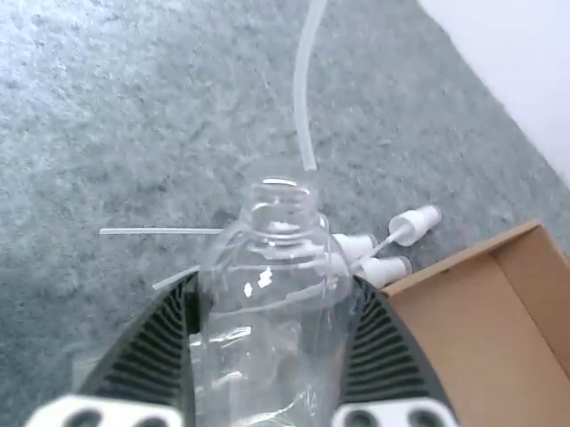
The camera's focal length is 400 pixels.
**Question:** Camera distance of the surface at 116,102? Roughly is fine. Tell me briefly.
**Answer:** Along the camera's viewing axis, the surface at 116,102 is 0.28 m out.

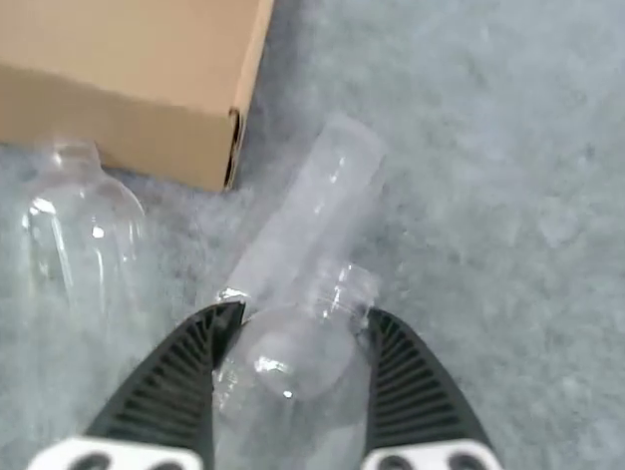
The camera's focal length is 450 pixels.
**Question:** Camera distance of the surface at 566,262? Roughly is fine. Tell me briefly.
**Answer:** Along the camera's viewing axis, the surface at 566,262 is 0.22 m out.

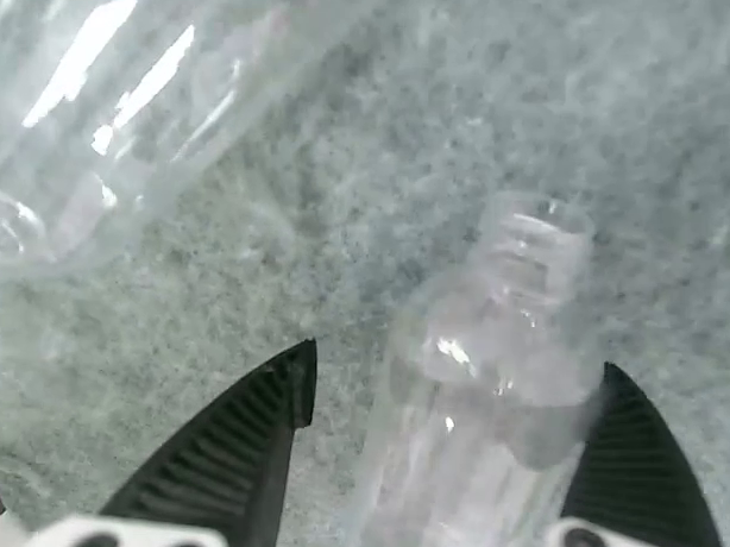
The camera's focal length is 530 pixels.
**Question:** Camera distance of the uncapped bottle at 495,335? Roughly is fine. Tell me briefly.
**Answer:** Along the camera's viewing axis, the uncapped bottle at 495,335 is 0.12 m out.

